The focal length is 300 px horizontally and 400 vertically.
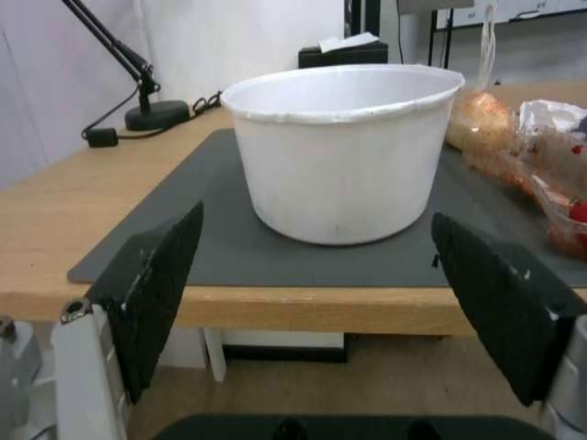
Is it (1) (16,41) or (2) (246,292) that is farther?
(1) (16,41)

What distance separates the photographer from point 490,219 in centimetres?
27.7

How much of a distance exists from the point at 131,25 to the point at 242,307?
83.2 cm

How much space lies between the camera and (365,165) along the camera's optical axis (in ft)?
0.716

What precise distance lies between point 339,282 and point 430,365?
1.045m

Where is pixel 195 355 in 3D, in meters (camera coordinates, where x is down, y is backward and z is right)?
(0.388, -1.135, -0.375)

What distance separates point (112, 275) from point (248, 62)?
82.3cm

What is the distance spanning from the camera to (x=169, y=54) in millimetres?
845

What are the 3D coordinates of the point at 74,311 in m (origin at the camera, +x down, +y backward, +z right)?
(0.017, -0.076, -0.056)

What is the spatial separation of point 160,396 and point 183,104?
831 millimetres

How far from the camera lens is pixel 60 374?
0.062 metres

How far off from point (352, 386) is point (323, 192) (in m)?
0.963

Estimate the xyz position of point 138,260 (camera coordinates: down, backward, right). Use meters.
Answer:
(0.009, -0.088, -0.046)

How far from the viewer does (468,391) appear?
1.011m

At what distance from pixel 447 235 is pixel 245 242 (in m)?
0.197

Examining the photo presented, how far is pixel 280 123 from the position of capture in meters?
0.211

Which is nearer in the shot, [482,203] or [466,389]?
[482,203]

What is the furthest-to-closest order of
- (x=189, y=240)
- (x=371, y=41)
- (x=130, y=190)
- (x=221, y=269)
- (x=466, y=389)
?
(x=466, y=389), (x=371, y=41), (x=130, y=190), (x=221, y=269), (x=189, y=240)

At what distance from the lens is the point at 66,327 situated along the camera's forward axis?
0.070 meters

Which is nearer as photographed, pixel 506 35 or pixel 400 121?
pixel 400 121

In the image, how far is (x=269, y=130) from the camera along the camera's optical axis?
0.219 metres

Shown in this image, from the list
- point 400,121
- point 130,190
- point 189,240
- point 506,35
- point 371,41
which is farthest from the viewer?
point 506,35

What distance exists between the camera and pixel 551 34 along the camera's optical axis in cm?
249.2
